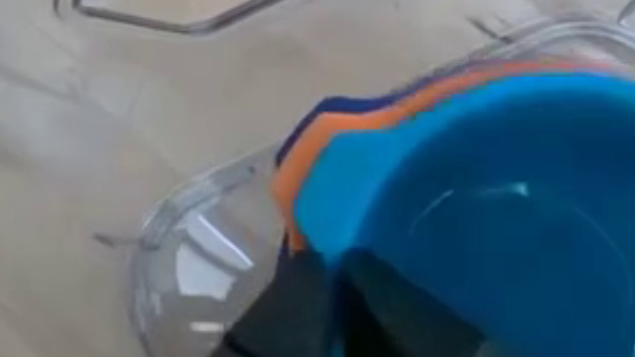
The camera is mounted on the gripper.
1. Is the distance from the camera to pixel (x=423, y=347) smaller than the distance from the camera to the blue measuring cup seen at (x=587, y=255)?
yes
2. From where this photo was taken, how far away is pixel (x=301, y=106)?
Somewhere near 176 millimeters.
3. Depth of pixel (x=520, y=338) from the viewer?
139 millimeters.
4. Between pixel (x=327, y=75) and pixel (x=495, y=274), what's closest to the camera?
Going with pixel (x=495, y=274).
5. Let me check the distance from pixel (x=495, y=274) to the blue measuring cup seen at (x=587, y=255).
It comes to 17 millimeters.
6. Checking: how far is pixel (x=303, y=14) from my camera right now?
Approximately 179 millimeters.
7. What distance is pixel (x=178, y=338) from the camera at?
171 millimeters, roughly.
8. How far does pixel (x=301, y=106) sit from pixel (x=520, y=338)?
Roughly 74 millimeters.
